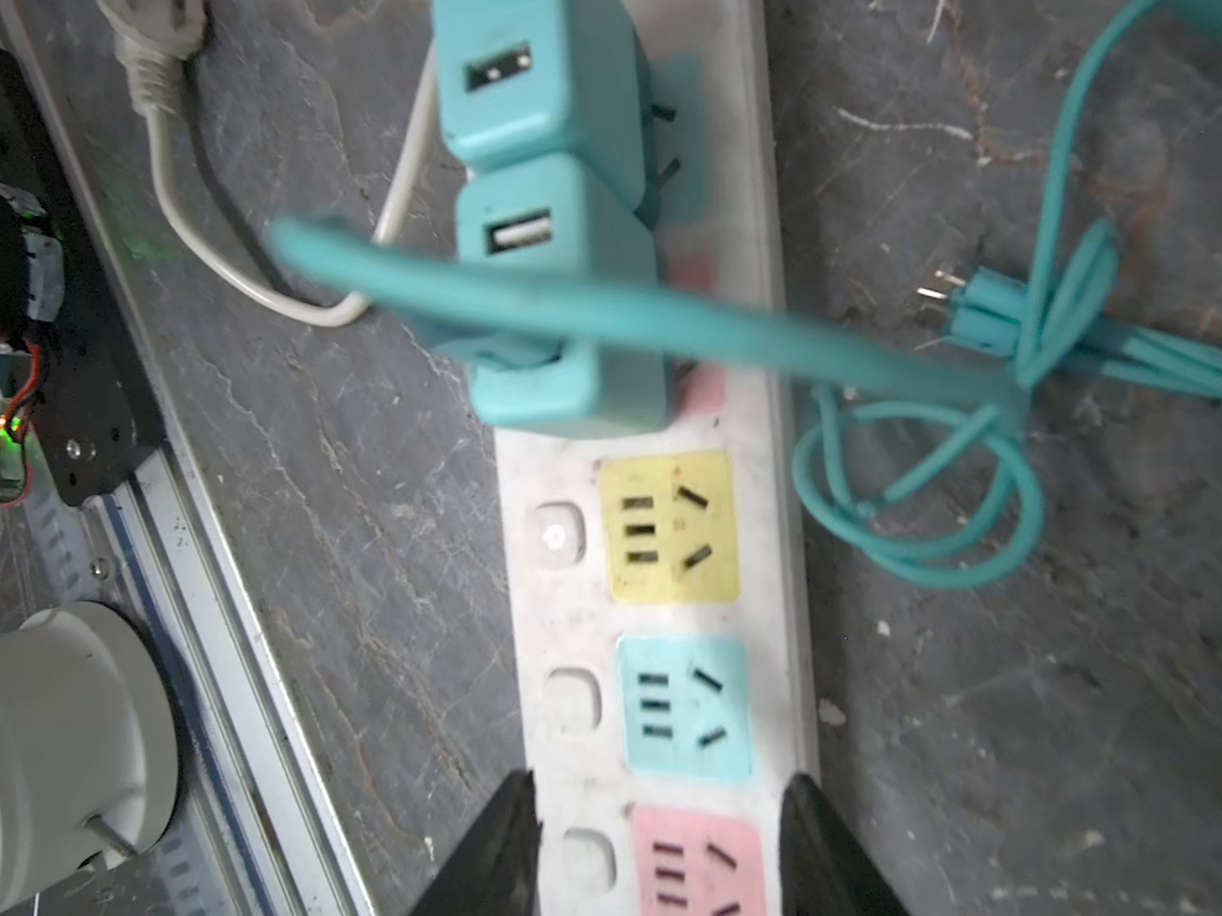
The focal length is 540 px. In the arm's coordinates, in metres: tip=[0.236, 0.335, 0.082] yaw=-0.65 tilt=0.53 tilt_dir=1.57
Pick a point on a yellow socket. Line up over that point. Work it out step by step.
Yellow socket: at (673, 528)
Where the gripper would land: (710, 697)
Error right in the picture ≈ -0.009 m
Error up in the picture ≈ 0.038 m
Picture right, in the arm's axes = (cos(yaw), sin(yaw)) = (cos(-0.65), sin(-0.65)) = (0.796, -0.605)
Picture up, in the arm's axes = (-sin(yaw), cos(yaw)) = (0.605, 0.796)
Move = error right × picture right + error up × picture up = -0.009 × (0.796, -0.605) + 0.038 × (0.605, 0.796) = (0.016, 0.036) m
Target = tip + move = (0.236, 0.335) + (0.016, 0.036) = (0.252, 0.371) m
Length of the move = √(0.016² + 0.036²) = 0.039 m
Lined up before moving (within 0.02 m)? 0.039 ≥ 0.02, so no
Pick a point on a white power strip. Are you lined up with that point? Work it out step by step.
White power strip: at (764, 605)
Where the gripper would land: (710, 697)
Error right in the picture ≈ 0.013 m
Error up in the picture ≈ 0.022 m
Picture right, in the arm's axes = (cos(yaw), sin(yaw)) = (cos(-0.65), sin(-0.65)) = (0.796, -0.605)
Picture up, in the arm's axes = (-sin(yaw), cos(yaw)) = (0.605, 0.796)
Move = error right × picture right + error up × picture up = 0.013 × (0.796, -0.605) + 0.022 × (0.605, 0.796) = (0.024, 0.010) m
Target = tip + move = (0.236, 0.335) + (0.024, 0.010) = (0.260, 0.345) m
Length of the move = √(0.024² + 0.010²) = 0.026 m
Lined up (within 0.02 m)? 0.026 ≥ 0.02, so no
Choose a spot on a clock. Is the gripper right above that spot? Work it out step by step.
Clock: at (16, 757)
Where the gripper would land: (710, 697)
Error right in the picture ≈ -0.262 m
Error up in the picture ≈ -0.051 m
Picture right, in the arm's axes = (cos(yaw), sin(yaw)) = (cos(-0.65), sin(-0.65)) = (0.796, -0.605)
Picture up, in the arm's axes = (-sin(yaw), cos(yaw)) = (0.605, 0.796)
Move = error right × picture right + error up × picture up = -0.262 × (0.796, -0.605) + (-0.051) × (0.605, 0.796) = (-0.239, 0.118) m
Target = tip + move = (0.236, 0.335) + (-0.239, 0.118) = (-0.003, 0.453) m
Length of the move = √((-0.239)² + 0.118²) = 0.267 m
Lined up (within 0.02 m)? 0.267 ≥ 0.02, so no
